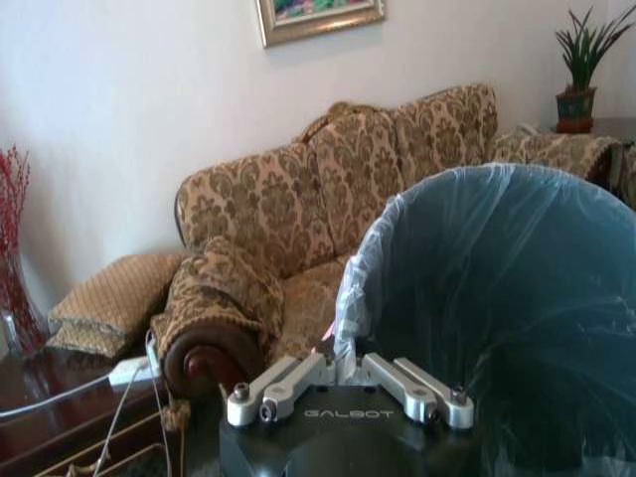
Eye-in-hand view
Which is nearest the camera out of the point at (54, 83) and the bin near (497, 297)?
the bin near (497, 297)

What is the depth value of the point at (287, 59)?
about 1.94 meters

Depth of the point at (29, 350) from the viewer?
about 1.53 meters

